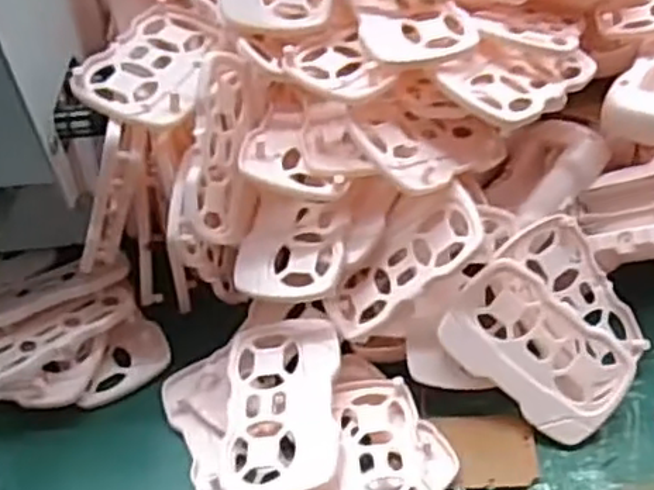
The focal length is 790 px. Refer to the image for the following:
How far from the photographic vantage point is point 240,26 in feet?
1.271

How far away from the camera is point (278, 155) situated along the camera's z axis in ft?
1.261

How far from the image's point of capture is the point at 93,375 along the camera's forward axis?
1.343ft

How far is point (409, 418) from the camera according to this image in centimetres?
36.8

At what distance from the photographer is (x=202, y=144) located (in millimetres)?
362

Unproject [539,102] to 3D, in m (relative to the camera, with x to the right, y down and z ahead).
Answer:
(0.100, -0.067, 0.369)

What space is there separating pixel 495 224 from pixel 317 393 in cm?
11.8

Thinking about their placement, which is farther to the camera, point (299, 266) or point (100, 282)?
point (100, 282)

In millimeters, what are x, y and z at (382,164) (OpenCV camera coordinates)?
(25, -36, 357)

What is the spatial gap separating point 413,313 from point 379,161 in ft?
0.254

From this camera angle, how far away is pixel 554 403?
365mm

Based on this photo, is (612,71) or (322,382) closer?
(322,382)

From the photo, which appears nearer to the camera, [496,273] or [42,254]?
[496,273]

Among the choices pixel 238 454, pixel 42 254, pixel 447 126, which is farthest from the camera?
pixel 42 254

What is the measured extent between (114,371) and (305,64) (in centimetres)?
18.5

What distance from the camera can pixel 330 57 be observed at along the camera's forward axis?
1.269ft

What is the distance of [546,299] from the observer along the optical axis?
0.366 meters

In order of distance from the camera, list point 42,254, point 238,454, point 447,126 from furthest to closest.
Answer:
1. point 42,254
2. point 447,126
3. point 238,454

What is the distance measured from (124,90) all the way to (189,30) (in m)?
0.061

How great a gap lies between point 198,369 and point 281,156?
0.115m

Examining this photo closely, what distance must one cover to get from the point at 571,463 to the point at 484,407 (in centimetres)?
4.7

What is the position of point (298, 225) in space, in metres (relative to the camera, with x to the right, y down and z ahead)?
(-0.014, -0.009, 0.395)

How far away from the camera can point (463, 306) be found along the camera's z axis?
36.9cm
